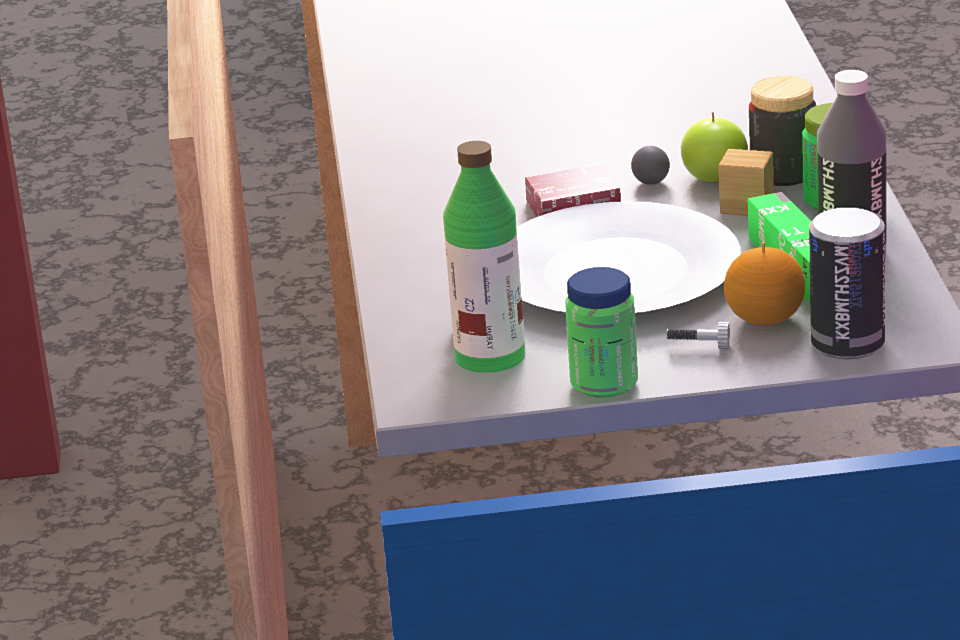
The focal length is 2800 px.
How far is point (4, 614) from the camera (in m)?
3.926
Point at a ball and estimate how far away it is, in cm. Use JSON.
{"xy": [650, 165], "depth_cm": 282.4}
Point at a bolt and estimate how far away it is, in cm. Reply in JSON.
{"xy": [704, 335], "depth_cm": 252.5}
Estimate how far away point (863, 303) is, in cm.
246.7
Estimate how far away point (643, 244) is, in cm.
272.0
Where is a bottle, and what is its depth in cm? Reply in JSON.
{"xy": [852, 151], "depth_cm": 259.2}
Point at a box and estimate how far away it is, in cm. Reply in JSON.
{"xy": [570, 189], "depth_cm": 278.5}
